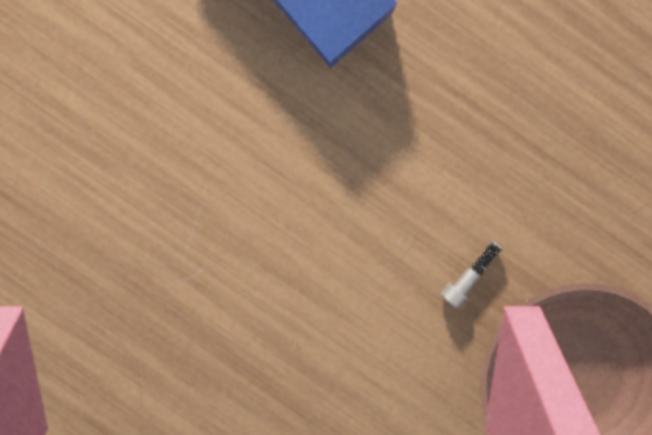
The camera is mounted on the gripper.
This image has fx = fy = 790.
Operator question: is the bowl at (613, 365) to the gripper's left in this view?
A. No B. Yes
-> A. No
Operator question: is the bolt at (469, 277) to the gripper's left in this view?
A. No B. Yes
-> A. No
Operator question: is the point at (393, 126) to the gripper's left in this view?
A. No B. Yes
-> A. No
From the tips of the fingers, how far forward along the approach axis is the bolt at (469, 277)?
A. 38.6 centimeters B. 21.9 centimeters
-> B. 21.9 centimeters
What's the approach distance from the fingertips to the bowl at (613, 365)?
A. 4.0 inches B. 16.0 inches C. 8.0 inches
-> C. 8.0 inches
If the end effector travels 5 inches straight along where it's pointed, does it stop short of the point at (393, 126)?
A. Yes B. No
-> A. Yes
